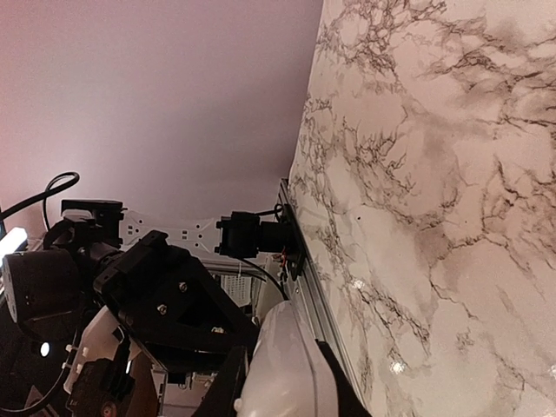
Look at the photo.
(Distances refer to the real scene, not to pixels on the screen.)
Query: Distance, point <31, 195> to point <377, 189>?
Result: About 93.9 cm.
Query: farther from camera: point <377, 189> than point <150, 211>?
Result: No
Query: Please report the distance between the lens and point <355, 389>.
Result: 27.0 cm.
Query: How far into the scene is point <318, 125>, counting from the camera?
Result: Point <318, 125> sits about 50.8 cm away.
